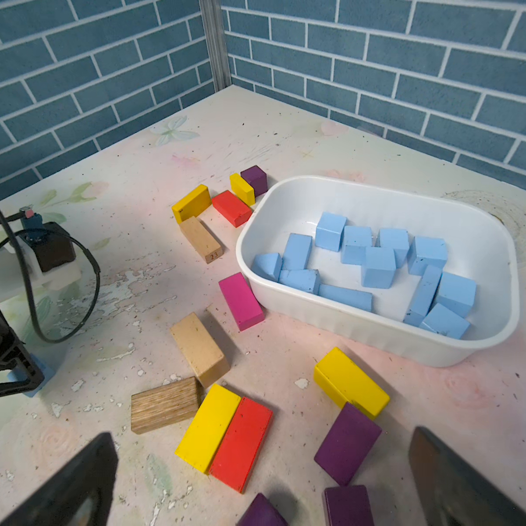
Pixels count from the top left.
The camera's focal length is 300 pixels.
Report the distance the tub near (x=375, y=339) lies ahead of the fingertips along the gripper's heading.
about 6.1 in

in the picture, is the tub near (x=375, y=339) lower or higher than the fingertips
higher

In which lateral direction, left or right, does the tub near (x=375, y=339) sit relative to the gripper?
right

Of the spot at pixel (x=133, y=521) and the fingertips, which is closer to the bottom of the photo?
the spot at pixel (x=133, y=521)

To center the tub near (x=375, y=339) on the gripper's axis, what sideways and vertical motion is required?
right 4.3 in, then down 3.3 in

